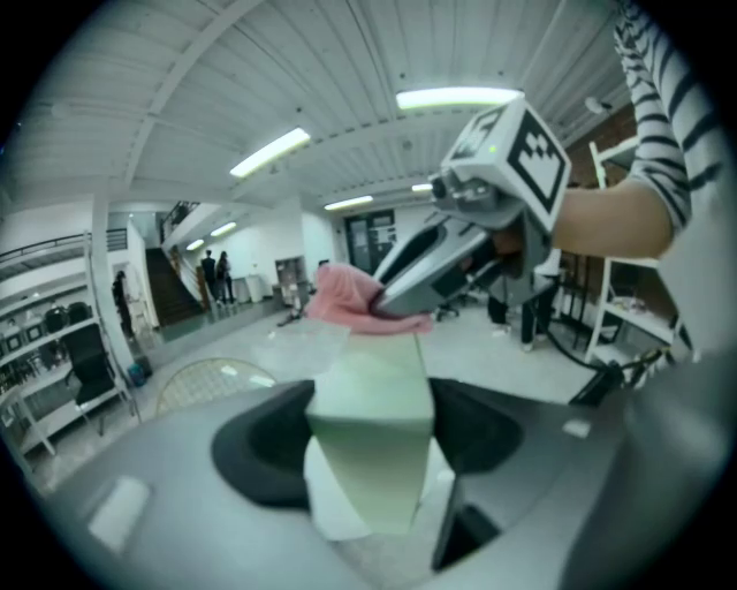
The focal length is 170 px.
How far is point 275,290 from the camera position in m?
3.93

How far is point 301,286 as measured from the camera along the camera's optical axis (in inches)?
145.05

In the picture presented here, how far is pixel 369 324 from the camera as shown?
0.438 ft

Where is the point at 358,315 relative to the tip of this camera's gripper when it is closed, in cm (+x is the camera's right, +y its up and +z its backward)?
(-1.6, 3.8, -2.4)

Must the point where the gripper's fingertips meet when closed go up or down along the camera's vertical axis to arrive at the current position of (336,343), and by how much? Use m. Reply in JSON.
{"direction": "down", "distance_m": 0.590}

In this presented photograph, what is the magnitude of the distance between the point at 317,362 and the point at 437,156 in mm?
3840

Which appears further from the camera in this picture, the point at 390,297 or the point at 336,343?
the point at 336,343

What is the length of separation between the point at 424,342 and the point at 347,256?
15.213 feet

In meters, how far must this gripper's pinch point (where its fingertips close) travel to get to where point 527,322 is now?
2.02

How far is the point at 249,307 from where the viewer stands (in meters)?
3.50

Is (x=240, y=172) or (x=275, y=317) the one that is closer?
(x=240, y=172)

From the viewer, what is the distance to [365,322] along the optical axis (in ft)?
0.44

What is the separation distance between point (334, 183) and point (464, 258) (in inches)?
169.72

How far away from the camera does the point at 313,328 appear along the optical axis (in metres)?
2.72

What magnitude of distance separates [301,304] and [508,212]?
3.93 metres

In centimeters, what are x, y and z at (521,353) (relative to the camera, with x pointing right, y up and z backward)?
(156.9, -60.5, -140.5)

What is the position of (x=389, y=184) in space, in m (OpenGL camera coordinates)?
(0.459, 2.508, -3.539)

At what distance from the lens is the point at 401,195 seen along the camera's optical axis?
408.4cm

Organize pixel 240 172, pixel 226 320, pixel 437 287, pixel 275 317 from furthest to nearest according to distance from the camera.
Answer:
1. pixel 275 317
2. pixel 226 320
3. pixel 240 172
4. pixel 437 287

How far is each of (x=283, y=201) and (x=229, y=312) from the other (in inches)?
112.35

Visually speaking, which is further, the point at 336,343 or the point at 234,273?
the point at 234,273

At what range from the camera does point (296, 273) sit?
381.7cm

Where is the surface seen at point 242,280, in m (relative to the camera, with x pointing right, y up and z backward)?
(-3.448, 0.389, -4.072)

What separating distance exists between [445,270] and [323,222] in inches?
194.01

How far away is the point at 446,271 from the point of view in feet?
0.36

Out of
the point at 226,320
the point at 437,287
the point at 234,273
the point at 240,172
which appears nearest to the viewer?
the point at 437,287

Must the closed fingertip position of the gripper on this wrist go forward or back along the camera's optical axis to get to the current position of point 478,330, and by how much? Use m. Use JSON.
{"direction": "forward", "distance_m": 1.944}
